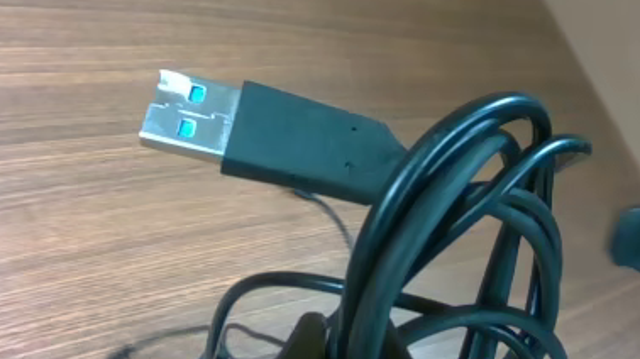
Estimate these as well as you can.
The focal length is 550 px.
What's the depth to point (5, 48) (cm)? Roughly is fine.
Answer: ~47cm
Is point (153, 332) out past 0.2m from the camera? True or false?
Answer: true
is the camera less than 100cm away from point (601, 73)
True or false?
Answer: true
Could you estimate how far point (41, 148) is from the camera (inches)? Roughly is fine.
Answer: ~18in
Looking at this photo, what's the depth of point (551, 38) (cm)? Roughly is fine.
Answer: ~85cm
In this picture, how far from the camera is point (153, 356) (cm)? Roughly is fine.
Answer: ~42cm
